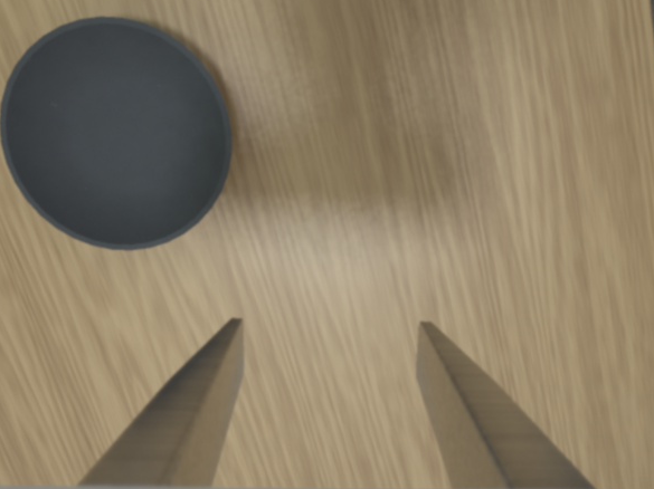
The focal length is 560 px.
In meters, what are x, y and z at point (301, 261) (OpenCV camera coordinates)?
(-0.014, 0.010, 0.312)

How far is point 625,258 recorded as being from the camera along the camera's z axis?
1.019ft

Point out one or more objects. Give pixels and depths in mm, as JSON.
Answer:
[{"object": "bowl", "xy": [115, 133], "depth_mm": 291}]

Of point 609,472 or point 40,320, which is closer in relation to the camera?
point 40,320

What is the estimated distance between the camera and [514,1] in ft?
0.92

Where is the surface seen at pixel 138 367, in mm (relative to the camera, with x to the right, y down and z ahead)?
(-109, 71, 327)

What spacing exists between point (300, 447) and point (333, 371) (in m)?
0.05

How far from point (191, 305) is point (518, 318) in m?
0.18

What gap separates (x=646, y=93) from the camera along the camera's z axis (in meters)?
0.29

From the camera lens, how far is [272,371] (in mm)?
327

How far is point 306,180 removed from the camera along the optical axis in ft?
0.99

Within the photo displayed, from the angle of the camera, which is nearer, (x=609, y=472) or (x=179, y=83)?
(x=179, y=83)

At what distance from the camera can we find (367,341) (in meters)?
0.32

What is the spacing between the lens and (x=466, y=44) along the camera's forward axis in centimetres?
28.4

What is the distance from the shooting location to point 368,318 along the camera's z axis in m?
0.32

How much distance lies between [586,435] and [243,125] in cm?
27.0

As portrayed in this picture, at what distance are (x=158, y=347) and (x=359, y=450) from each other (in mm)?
134
